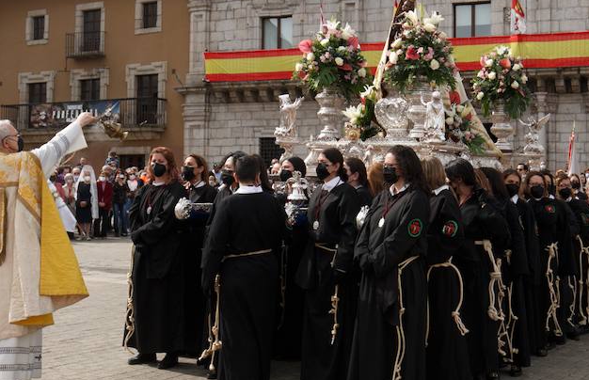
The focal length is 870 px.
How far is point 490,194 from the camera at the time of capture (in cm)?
746

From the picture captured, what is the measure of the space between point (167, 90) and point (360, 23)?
8600mm

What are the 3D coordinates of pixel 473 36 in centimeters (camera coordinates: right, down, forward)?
(594, -510, 2827)

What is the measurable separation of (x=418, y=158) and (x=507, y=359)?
2.43m

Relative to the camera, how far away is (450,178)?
737cm

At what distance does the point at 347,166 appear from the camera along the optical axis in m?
7.53

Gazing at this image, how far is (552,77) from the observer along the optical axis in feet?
87.0

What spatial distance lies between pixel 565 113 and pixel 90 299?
60.4ft

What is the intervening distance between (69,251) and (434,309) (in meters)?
3.00

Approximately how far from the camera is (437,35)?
455 inches

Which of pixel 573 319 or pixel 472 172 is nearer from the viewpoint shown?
pixel 472 172

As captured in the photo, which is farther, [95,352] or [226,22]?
[226,22]

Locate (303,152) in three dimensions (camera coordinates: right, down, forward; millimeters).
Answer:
(331, -1286, 30026)

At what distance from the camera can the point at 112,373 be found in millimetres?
8050

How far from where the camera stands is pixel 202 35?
1302 inches

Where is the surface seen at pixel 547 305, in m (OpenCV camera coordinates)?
(2.67, 1.22, 9.09)

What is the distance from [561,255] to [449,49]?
345 centimetres

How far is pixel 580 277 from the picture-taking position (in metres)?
10.0

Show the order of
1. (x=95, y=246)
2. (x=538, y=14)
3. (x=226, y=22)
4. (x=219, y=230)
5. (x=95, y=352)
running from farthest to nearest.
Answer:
(x=226, y=22) → (x=538, y=14) → (x=95, y=246) → (x=95, y=352) → (x=219, y=230)

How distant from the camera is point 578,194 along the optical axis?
459 inches

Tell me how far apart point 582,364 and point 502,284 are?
1.32 m

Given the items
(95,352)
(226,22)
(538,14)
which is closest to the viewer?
(95,352)

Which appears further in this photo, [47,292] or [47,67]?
[47,67]
